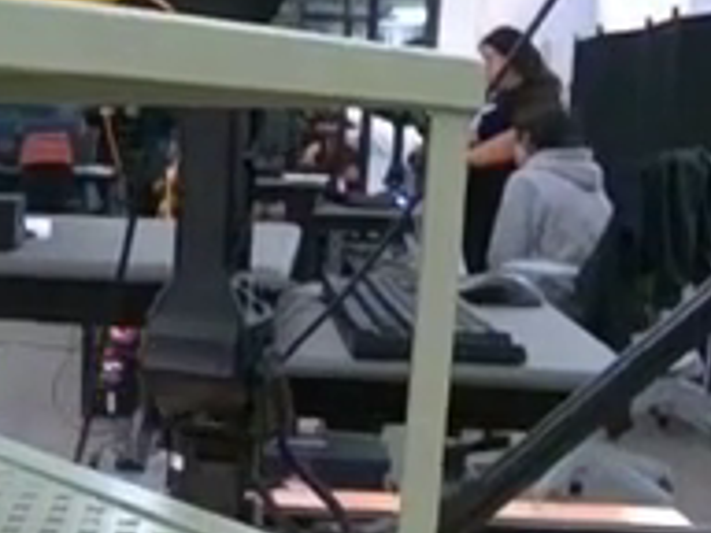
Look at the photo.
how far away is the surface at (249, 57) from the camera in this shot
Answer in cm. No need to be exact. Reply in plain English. The surface at (249, 57) sits 25 centimetres from the camera.
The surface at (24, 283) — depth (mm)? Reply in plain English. The depth of the surface at (24, 283) is 1120 millimetres.
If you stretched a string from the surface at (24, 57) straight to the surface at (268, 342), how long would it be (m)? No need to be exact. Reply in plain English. The actual distance between the surface at (24, 57) and the surface at (268, 342) is close to 0.57 metres.
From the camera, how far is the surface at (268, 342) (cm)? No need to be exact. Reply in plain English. The surface at (268, 342) lies at roughly 76 centimetres from the camera.
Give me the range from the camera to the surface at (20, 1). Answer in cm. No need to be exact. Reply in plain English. The camera is separated from the surface at (20, 1) by 20 centimetres.
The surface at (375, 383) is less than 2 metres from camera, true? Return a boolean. true
